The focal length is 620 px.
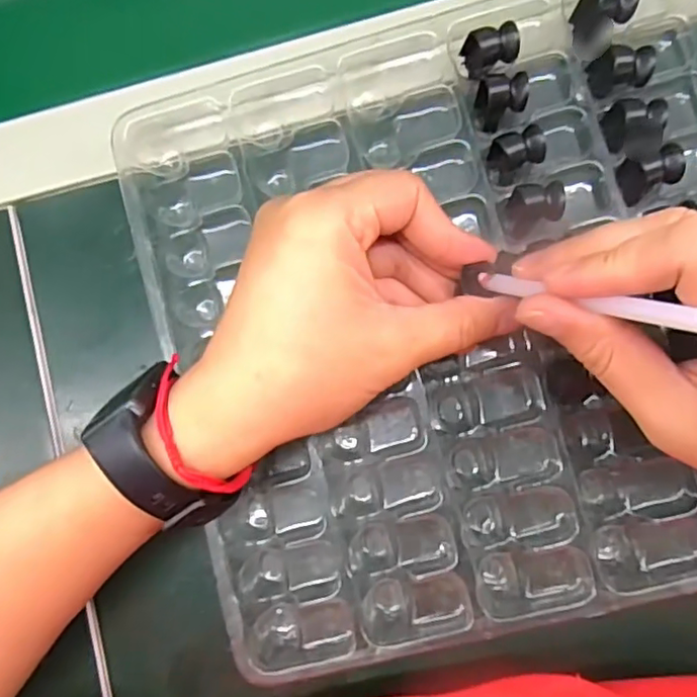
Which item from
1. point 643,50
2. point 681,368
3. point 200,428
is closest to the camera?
point 681,368

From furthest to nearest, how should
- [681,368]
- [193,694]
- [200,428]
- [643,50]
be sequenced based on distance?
[193,694] → [643,50] → [200,428] → [681,368]

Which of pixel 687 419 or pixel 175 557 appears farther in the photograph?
pixel 175 557

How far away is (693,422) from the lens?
18.4 cm

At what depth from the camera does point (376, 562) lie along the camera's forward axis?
0.871 ft

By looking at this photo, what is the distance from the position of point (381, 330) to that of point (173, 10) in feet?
1.649

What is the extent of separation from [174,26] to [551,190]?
477mm

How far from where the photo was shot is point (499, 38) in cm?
25.6

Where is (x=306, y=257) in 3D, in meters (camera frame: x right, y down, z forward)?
(-0.013, -0.029, 0.196)

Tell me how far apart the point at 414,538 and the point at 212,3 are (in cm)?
50.9

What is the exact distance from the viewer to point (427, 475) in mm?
264

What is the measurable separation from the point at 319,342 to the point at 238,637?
13.8 centimetres

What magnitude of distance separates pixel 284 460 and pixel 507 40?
0.201 m

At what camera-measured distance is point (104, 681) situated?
11.31 inches

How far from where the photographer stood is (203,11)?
56.3 cm

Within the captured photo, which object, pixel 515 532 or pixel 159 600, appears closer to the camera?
pixel 515 532

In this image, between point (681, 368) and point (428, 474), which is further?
point (428, 474)

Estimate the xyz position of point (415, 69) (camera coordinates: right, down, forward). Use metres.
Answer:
(0.030, -0.124, 0.274)

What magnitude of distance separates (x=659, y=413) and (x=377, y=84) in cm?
18.5

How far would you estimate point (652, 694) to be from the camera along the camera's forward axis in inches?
8.66

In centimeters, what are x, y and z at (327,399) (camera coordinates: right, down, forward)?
(-0.7, 1.7, 20.3)

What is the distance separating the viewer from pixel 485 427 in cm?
26.3

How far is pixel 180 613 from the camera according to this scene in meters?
0.293
